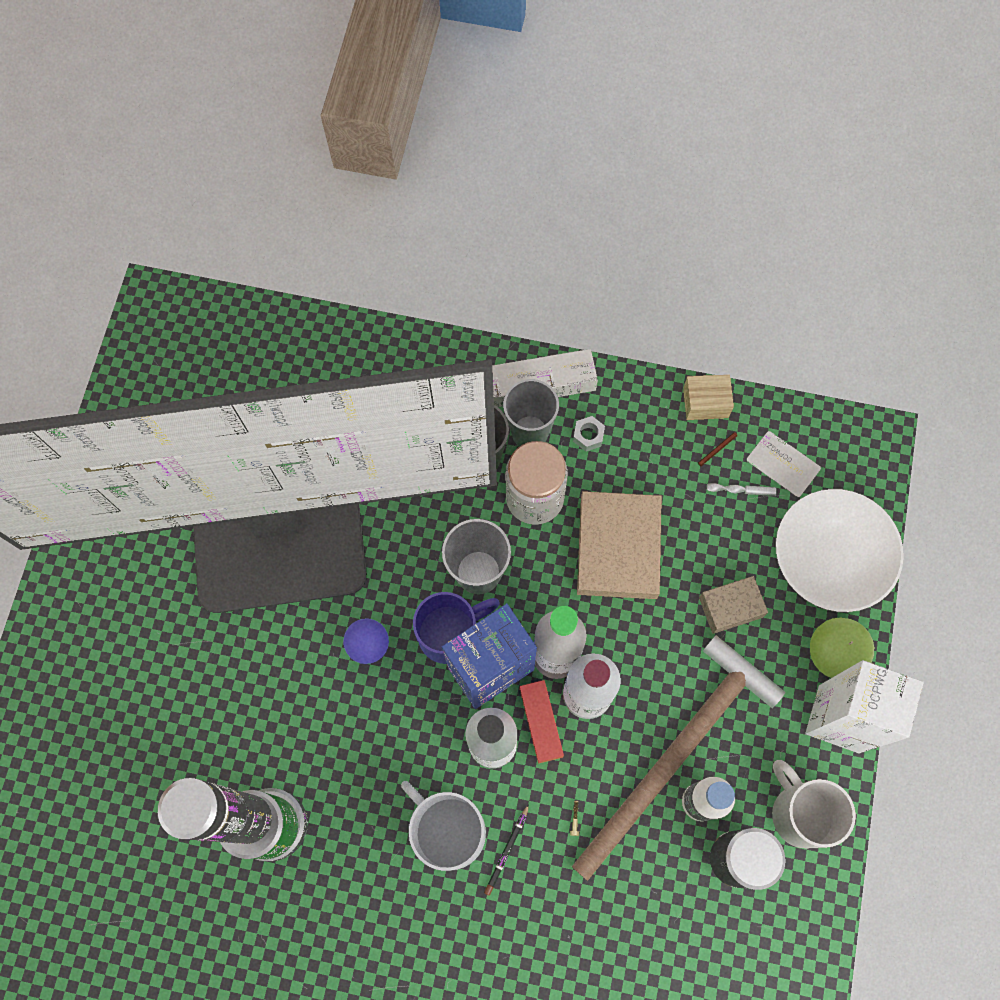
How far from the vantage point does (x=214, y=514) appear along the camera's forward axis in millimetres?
1390

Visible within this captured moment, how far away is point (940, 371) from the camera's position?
252.3cm

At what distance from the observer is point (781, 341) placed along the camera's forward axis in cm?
254.7

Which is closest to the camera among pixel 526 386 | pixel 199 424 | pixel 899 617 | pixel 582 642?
pixel 199 424

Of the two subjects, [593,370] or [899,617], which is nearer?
[593,370]

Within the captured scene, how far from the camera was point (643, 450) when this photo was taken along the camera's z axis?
5.191 feet

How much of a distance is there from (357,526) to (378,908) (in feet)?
1.566

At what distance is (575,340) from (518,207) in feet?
1.152

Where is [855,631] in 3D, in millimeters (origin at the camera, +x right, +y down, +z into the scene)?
(436, 161, 1438)

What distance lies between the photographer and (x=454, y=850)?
1427 millimetres

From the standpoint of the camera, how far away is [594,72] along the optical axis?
2755 millimetres

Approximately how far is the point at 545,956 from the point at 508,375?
2.409 ft

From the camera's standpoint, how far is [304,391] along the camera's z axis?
3.569 ft

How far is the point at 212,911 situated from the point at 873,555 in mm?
940

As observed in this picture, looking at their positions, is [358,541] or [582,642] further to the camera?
[358,541]

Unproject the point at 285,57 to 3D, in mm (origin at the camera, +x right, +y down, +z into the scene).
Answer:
(-507, -1047, 2775)

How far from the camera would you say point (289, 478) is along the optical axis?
51.43 inches

